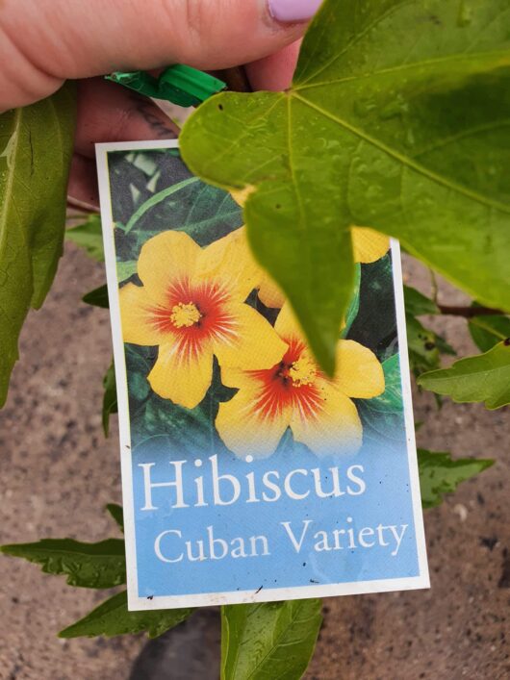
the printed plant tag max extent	4.1 inches
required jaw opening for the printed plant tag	2.6 inches
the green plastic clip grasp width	0.3 inches
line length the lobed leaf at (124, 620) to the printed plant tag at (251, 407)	2.6 inches
